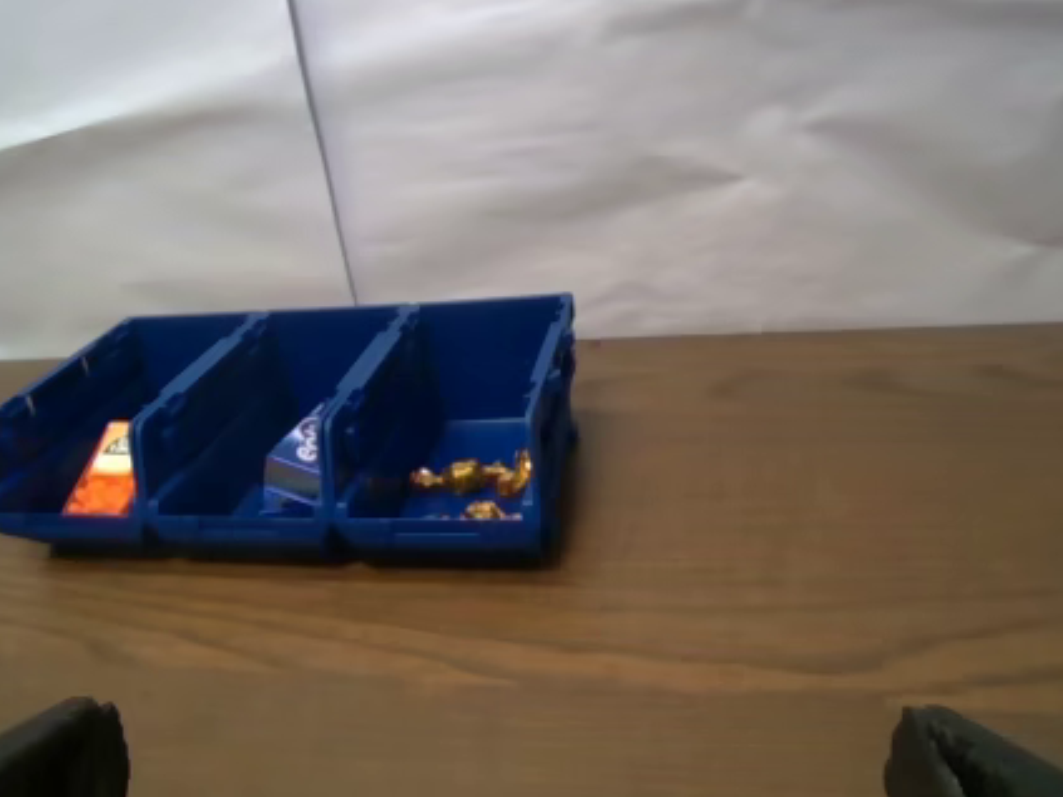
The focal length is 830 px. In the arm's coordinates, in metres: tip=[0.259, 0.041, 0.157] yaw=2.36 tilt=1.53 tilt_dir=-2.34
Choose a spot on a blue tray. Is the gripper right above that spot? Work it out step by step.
Blue tray: pixel (438, 375)
Where the gripper would land: below the image
Offset right in the image ≈ -0.073 m
Offset up in the image ≈ 0.385 m
Image right, in the arm's axes = (cos(yaw), sin(yaw)) = (cos(2.36), sin(2.36)) = (-0.710, 0.704)
Image up, in the arm's axes = (-sin(yaw), cos(yaw)) = (-0.704, -0.710)
Move = offset right * image right + offset up * image up = -0.073 * (-0.710, 0.704) + 0.385 * (-0.704, -0.710) = (-0.219, -0.325) m
New position = tip + move = (0.259, 0.041) + (-0.219, -0.325) = (0.040, -0.284) m
Length of the move = sqrt((-0.219)^2 + (-0.325)^2) = 0.392 m
Lined up (within 0.02 m)? 0.392 >= 0.02, so no
